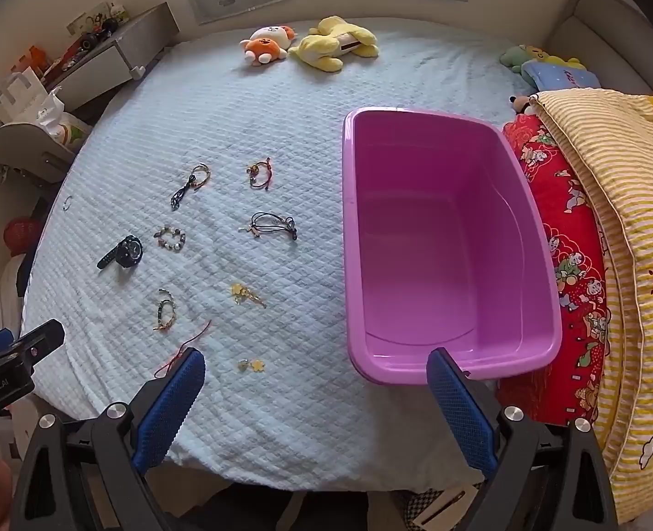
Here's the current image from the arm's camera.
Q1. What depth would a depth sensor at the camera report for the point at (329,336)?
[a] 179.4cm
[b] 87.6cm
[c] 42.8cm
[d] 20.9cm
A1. c

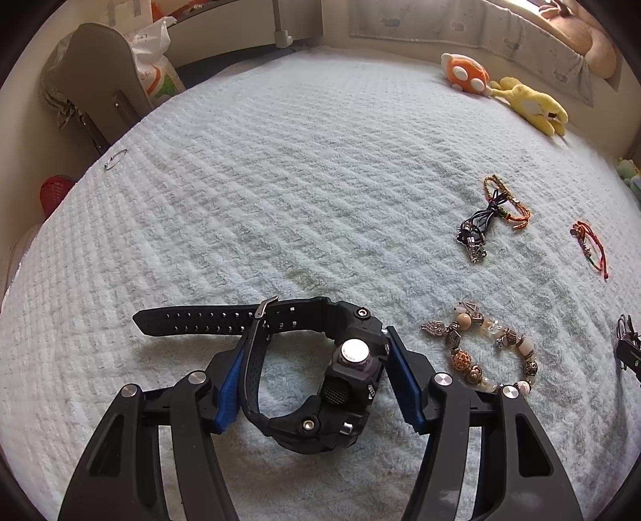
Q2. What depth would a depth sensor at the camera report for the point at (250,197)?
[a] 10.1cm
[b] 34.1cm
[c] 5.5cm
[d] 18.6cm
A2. d

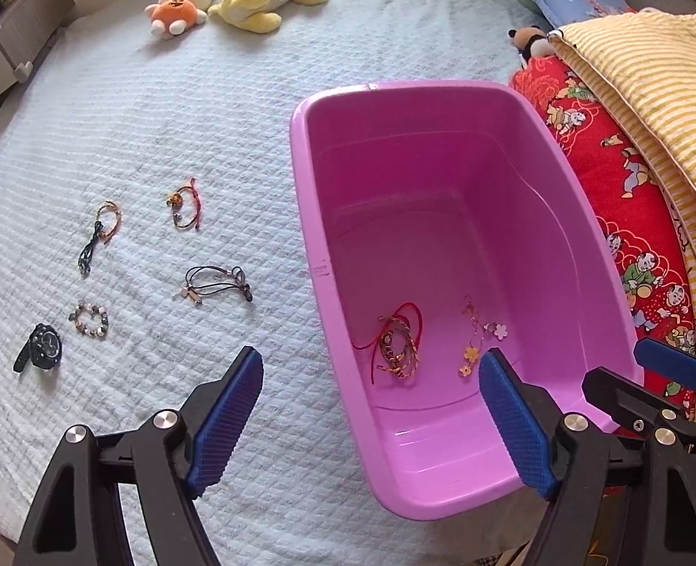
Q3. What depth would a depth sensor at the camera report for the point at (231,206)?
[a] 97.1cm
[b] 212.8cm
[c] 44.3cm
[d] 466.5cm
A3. c

